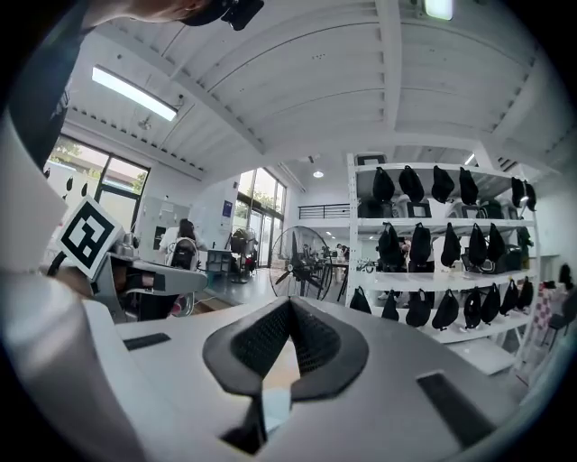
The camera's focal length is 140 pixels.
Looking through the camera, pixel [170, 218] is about 2.11 m away.
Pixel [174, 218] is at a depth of 2.18 m.
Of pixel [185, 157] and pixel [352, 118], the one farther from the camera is pixel [185, 157].
